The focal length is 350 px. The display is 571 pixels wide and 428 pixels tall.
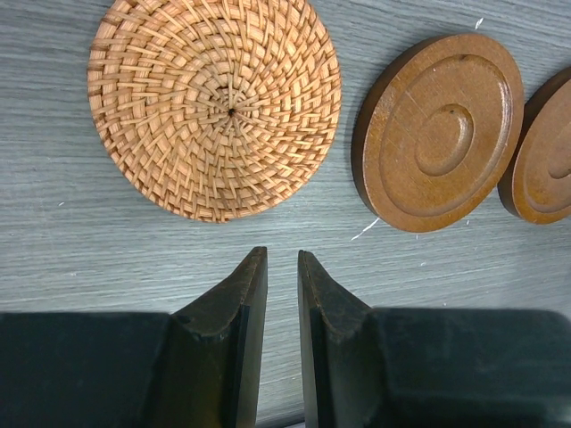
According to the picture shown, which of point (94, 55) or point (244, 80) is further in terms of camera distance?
point (244, 80)

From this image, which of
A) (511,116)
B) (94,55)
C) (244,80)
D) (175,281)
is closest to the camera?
(94,55)

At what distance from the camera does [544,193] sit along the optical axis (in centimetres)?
24.3

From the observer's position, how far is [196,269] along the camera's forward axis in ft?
0.591

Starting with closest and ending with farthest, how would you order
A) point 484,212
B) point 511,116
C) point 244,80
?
point 244,80 < point 511,116 < point 484,212

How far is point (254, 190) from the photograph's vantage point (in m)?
0.167

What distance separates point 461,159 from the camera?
8.01 inches

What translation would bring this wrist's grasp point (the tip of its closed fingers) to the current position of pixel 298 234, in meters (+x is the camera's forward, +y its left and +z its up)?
(0.044, -0.009, 0.007)

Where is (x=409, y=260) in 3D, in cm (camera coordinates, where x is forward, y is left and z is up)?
(23.5, -8.4, -3.1)

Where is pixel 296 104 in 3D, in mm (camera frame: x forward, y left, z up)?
(157, -5, 50)

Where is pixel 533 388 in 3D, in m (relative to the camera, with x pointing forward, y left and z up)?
(0.030, -0.022, -0.015)

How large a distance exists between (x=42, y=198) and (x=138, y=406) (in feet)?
0.472

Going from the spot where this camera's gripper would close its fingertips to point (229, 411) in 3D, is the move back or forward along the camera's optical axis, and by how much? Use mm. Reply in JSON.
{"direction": "back", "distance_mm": 83}

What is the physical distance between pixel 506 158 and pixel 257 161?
156 millimetres

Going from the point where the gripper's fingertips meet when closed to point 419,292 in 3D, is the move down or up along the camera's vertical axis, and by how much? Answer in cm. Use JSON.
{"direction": "down", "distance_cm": 3.9}

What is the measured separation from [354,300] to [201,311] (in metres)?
0.038

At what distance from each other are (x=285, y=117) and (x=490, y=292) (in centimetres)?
23.6

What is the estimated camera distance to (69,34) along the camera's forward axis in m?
0.123

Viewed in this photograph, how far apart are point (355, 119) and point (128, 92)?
0.346 feet

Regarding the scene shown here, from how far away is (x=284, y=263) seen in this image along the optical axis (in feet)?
0.651

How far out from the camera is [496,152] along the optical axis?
0.682 ft

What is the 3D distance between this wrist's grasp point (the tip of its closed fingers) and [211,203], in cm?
4.1

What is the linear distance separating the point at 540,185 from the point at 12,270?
0.310m

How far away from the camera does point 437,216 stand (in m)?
0.211

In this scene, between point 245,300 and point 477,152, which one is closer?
point 245,300

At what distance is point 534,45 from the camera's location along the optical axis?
7.77 inches
